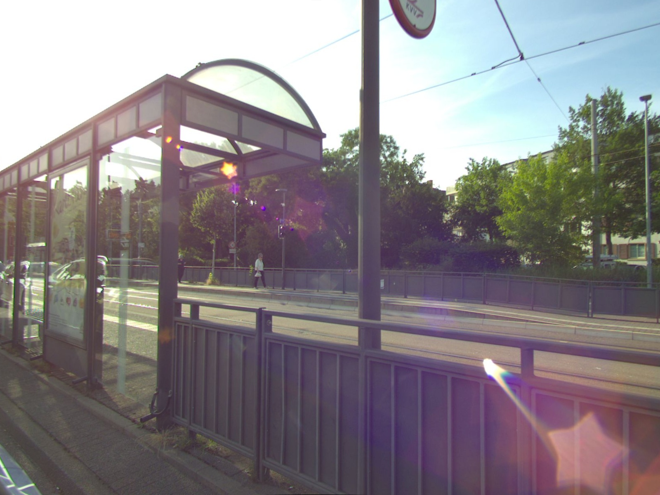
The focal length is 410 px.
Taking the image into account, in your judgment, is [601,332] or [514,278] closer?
[601,332]

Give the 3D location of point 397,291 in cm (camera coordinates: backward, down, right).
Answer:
(-1526, 156, 248)

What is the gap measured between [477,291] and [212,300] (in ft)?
32.6

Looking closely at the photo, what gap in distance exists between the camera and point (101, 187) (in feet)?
12.9

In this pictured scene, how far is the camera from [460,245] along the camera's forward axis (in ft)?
93.4

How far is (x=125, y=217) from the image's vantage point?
3469 millimetres

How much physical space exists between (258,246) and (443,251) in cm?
1363

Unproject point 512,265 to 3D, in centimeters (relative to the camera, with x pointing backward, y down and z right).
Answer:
(-2408, 102, 1051)

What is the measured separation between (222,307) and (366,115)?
13251 mm

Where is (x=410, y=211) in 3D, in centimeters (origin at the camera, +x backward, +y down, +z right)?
(-3310, -279, 642)

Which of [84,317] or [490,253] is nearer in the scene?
[84,317]

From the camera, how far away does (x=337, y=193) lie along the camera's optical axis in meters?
30.2

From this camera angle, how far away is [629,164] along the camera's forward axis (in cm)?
3347

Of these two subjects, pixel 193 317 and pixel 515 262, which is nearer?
pixel 193 317

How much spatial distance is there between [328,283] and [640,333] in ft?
36.1

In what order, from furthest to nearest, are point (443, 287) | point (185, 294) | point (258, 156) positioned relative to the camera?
1. point (185, 294)
2. point (443, 287)
3. point (258, 156)

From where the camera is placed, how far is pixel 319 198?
3099cm

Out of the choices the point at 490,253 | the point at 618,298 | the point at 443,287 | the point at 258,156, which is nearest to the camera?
the point at 258,156

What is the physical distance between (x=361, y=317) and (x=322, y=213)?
782 inches

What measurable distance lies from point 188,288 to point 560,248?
1960 centimetres

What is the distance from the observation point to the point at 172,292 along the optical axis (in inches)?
792

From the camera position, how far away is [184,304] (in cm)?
1535

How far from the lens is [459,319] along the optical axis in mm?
10822
